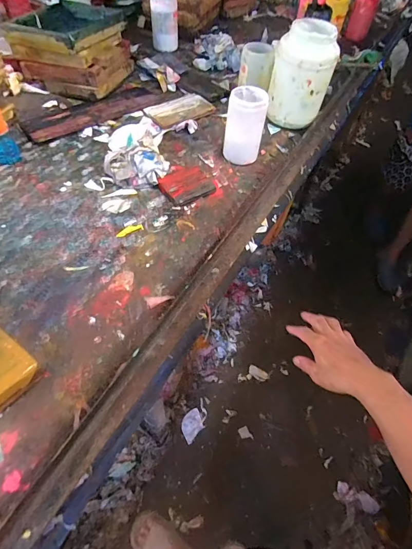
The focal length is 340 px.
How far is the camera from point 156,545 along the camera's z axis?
114.6 centimetres

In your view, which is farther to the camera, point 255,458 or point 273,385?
point 273,385

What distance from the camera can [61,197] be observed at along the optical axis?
80.7cm

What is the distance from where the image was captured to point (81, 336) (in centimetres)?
59.4

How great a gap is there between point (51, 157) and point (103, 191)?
20.3cm

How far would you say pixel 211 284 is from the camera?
0.681 metres

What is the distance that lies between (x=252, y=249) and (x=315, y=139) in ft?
1.371

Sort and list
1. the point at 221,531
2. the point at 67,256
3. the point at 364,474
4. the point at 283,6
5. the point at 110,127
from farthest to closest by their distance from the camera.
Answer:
the point at 283,6, the point at 364,474, the point at 221,531, the point at 110,127, the point at 67,256

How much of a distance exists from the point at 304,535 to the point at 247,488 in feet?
0.846

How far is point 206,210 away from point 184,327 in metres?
0.310

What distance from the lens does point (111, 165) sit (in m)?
0.845

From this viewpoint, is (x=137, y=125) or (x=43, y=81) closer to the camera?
(x=137, y=125)

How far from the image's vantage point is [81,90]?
1067 mm

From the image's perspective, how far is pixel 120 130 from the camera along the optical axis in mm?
969

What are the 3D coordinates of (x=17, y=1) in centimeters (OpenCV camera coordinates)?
(-66.9, -97.2, 120.7)

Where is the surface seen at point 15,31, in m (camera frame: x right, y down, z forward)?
(-0.560, -0.715, 0.996)

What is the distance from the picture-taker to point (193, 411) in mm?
1448

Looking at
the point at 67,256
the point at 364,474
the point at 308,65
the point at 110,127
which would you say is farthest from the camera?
the point at 364,474

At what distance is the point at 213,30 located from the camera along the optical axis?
5.031 ft

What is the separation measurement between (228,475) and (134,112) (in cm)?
137.3

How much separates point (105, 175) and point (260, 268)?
4.060 feet

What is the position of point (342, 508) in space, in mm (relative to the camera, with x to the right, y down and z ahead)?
(528, 905, 1310)

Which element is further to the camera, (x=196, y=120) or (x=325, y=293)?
(x=325, y=293)
